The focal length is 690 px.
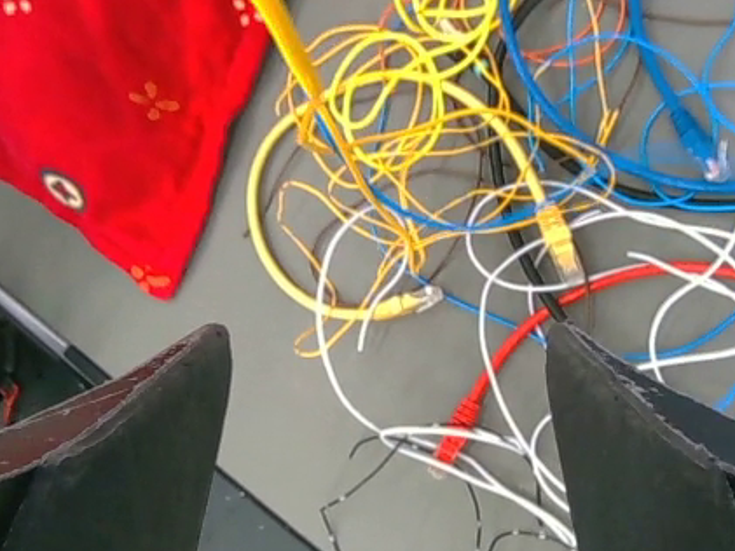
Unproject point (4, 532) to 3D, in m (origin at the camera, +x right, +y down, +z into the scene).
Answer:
(-0.033, 0.024, 0.065)

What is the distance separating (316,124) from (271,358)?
0.15m

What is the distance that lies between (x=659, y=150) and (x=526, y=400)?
0.15 metres

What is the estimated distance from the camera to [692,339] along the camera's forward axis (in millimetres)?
326

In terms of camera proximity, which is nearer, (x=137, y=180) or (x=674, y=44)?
(x=674, y=44)

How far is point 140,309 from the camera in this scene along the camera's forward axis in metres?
0.48

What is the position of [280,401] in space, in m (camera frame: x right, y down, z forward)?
(-0.053, 0.077, 0.424)

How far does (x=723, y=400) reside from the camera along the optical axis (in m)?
0.32

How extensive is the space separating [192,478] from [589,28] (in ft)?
1.13

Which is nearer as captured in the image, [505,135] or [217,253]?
[505,135]

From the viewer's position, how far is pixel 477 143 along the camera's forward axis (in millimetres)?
393

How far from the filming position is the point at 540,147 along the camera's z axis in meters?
0.37

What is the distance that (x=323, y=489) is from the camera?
401mm

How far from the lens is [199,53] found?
1.495 feet

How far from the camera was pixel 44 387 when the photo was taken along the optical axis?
497 millimetres

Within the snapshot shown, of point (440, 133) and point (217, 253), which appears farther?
point (217, 253)

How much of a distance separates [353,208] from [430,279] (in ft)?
0.23

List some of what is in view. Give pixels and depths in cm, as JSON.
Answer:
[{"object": "red cloth", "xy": [74, 84], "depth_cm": 43.6}]
